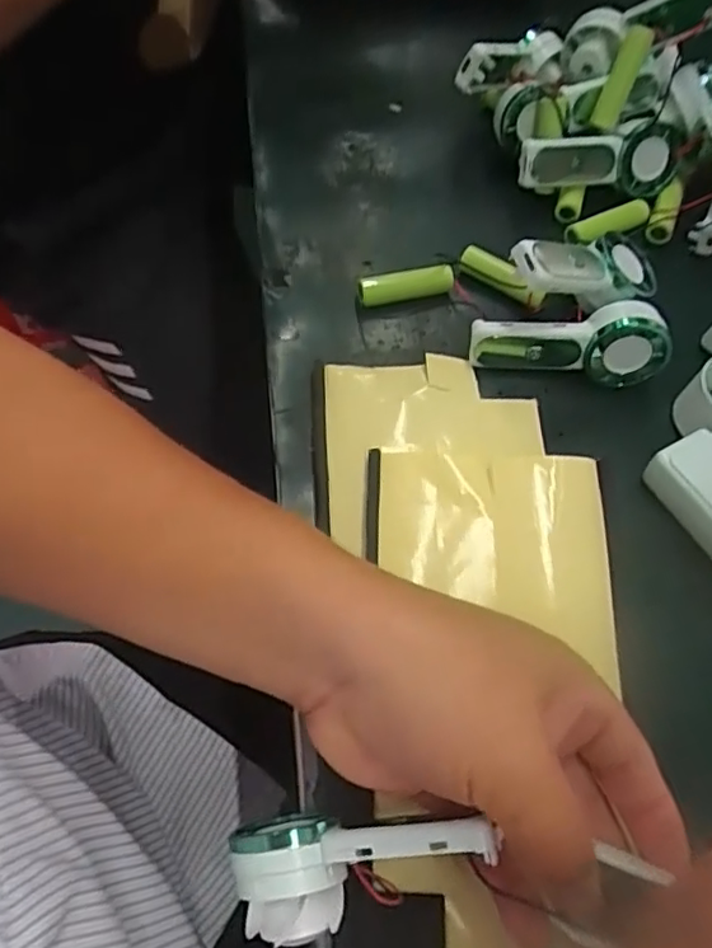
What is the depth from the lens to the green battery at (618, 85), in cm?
40.3
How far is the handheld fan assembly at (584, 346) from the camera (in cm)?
35.6
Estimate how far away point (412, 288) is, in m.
0.374
